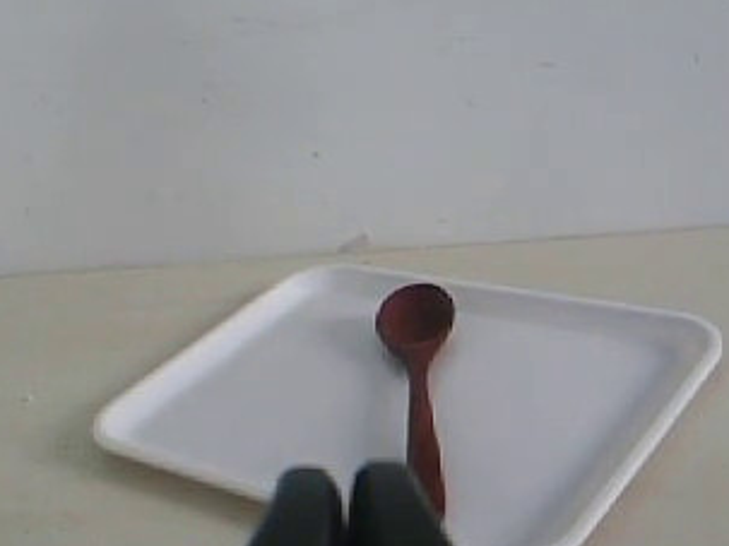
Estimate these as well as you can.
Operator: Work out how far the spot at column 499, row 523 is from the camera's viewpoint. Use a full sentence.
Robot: The camera sees the spot at column 499, row 523 at a depth of 18.5 in.
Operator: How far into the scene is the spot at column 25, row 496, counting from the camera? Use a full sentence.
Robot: From the lens, the spot at column 25, row 496 is about 21.9 in away.
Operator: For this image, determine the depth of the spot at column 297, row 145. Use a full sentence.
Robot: Looking through the camera, the spot at column 297, row 145 is about 27.6 in away.
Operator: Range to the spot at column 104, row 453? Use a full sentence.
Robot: The range from the camera to the spot at column 104, row 453 is 22.6 in.
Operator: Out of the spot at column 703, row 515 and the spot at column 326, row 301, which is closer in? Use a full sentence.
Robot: Weighing the spot at column 703, row 515 against the spot at column 326, row 301 for camera distance, the nearer is the spot at column 703, row 515.
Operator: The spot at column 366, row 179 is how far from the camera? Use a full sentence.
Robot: The photo places the spot at column 366, row 179 at a depth of 27.6 in.
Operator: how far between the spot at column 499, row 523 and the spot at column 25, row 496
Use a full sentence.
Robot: The spot at column 499, row 523 and the spot at column 25, row 496 are 8.9 in apart.
